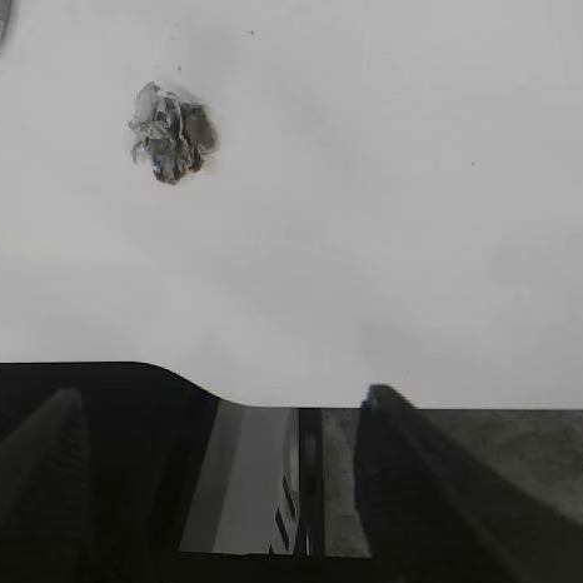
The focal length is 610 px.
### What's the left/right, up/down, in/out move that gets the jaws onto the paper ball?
Left by 1.7 cm, up by 2.4 cm, forward by 15.0 cm.

